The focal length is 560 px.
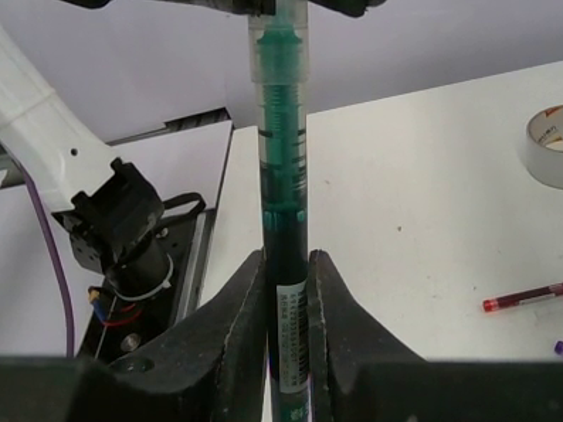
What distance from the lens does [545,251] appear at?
1.593 feet

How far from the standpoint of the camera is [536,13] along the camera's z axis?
2.274 ft

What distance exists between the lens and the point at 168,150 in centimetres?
79.7

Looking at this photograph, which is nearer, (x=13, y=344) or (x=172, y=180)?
(x=13, y=344)

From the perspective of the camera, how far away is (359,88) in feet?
2.58

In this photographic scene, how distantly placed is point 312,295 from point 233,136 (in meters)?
0.68

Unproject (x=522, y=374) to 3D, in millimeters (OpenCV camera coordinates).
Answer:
(15, 10, 33)

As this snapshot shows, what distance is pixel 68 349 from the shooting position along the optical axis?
1.826 feet

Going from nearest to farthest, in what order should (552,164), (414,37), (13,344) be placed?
(552,164) → (13,344) → (414,37)

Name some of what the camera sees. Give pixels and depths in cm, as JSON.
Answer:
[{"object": "red pen", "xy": [552, 293], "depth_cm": 44.8}]

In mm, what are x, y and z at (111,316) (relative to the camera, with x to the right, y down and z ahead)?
(-171, 106, 572)

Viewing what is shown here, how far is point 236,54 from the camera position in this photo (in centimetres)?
76.0

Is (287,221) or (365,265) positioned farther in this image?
(365,265)

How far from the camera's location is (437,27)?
28.27 inches

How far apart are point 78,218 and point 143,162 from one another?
12.39 inches

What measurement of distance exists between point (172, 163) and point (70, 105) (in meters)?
0.20

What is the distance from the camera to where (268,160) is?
0.11 m

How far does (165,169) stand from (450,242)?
0.41 m
